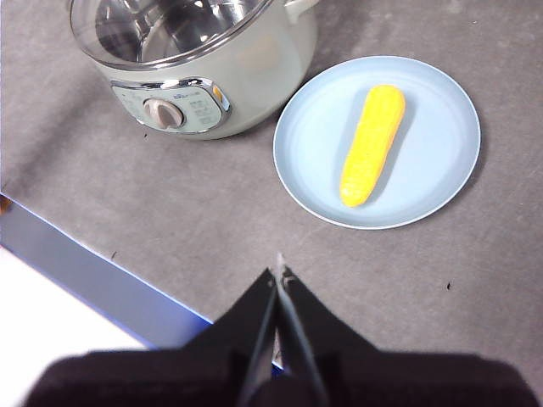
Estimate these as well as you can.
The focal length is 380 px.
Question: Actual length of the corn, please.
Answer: Around 5.1 inches, longest side.

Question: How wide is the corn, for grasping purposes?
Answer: The corn: about 1.4 inches.

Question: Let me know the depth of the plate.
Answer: 14.9 inches from the camera.

